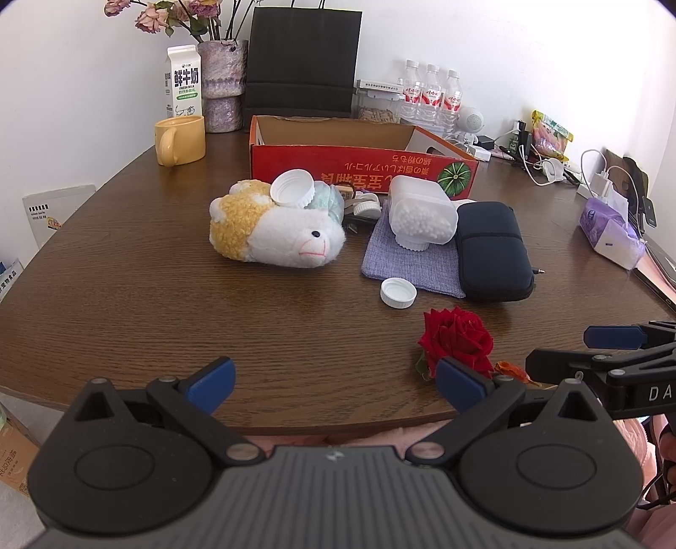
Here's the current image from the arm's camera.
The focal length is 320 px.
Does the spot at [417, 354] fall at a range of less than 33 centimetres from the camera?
Yes.
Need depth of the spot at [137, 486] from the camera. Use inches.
1.6 inches.
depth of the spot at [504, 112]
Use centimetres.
78.1 centimetres.
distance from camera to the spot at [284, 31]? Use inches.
21.2 inches.
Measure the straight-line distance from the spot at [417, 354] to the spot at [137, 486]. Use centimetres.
20.2 centimetres.
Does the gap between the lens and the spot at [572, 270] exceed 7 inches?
Yes.
